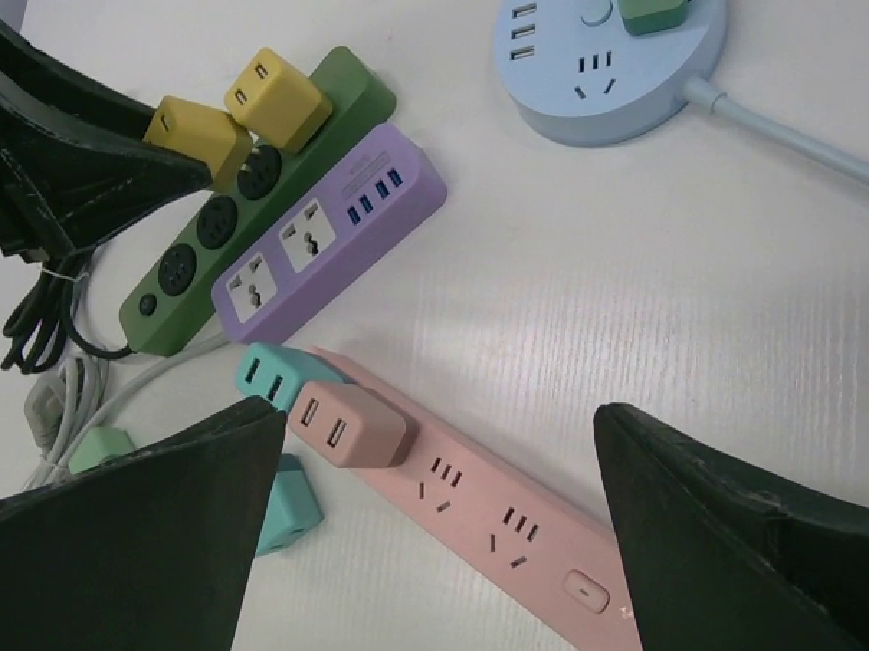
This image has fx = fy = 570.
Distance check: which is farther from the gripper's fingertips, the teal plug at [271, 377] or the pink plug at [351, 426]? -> the teal plug
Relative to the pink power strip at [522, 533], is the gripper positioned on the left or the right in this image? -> left
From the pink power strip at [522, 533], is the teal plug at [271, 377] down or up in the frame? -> up
